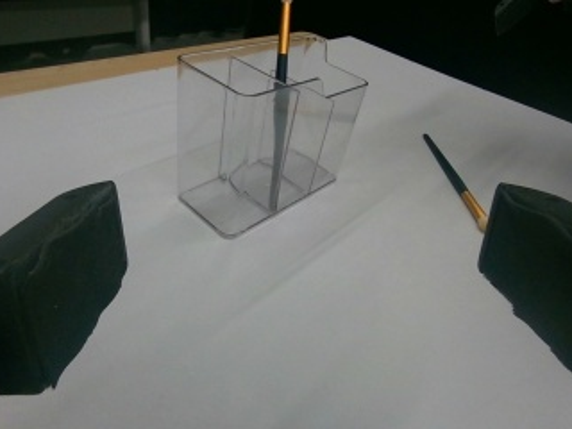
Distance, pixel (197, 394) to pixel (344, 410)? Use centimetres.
About 7.0 centimetres apart.
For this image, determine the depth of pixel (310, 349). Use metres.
The depth is 0.207 metres.
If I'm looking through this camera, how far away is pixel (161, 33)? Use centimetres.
I'd say 229.1 centimetres.
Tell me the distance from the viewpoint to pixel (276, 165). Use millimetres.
250 millimetres.
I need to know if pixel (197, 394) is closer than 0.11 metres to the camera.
No
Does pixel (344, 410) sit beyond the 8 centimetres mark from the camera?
Yes
